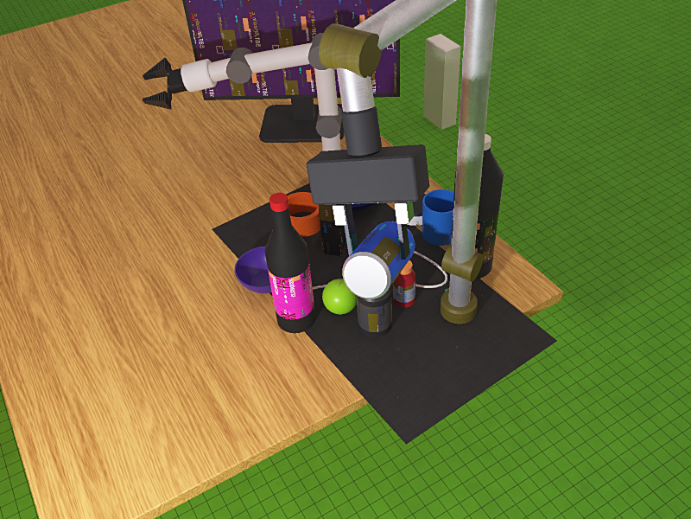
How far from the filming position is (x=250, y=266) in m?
1.487

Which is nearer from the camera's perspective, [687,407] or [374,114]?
[374,114]

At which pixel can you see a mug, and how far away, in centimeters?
(437, 221), 148.6 centimeters

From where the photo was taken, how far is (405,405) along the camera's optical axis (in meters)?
1.243

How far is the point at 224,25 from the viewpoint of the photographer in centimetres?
171.0

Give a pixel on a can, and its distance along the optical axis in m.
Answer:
(376, 262), 0.901 m

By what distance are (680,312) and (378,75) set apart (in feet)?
3.823

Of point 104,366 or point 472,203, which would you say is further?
point 104,366

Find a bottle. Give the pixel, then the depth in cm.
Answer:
(288, 271), 125.9 cm

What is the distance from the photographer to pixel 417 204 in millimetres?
1578

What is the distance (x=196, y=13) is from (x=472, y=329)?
98.7 cm

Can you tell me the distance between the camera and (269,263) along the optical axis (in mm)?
1266

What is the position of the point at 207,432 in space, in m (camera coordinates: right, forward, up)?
(-0.236, 1.225, -0.295)

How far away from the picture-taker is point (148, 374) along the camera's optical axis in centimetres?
132.0

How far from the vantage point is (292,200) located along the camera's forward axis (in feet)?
5.264

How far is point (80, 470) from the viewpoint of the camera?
1.184 m

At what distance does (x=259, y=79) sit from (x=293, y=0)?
22.7 centimetres

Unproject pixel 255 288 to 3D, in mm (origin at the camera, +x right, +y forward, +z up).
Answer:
(-177, 1407, -57)

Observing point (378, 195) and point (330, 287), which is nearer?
point (378, 195)

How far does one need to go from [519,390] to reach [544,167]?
1042 mm
